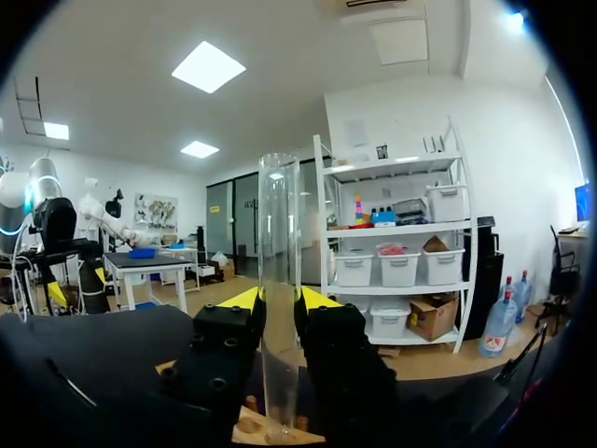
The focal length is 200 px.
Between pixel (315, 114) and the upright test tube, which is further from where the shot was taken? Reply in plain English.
Of the upright test tube and pixel (315, 114), the more remote from the camera is pixel (315, 114).

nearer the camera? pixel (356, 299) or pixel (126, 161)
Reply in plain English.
Of pixel (126, 161) and pixel (356, 299), the one nearer the lens is pixel (356, 299).

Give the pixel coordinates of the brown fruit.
I don't see any brown fruit in this image.

